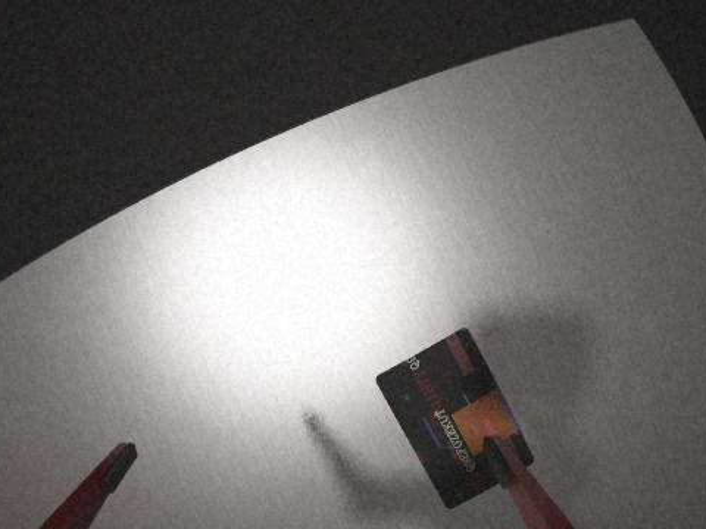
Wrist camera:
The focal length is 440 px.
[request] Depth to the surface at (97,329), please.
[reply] 9.1 inches
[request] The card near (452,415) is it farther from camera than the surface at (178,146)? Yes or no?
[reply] no
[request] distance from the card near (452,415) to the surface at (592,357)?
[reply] 3.3 inches
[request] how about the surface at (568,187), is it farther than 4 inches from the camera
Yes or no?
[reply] yes
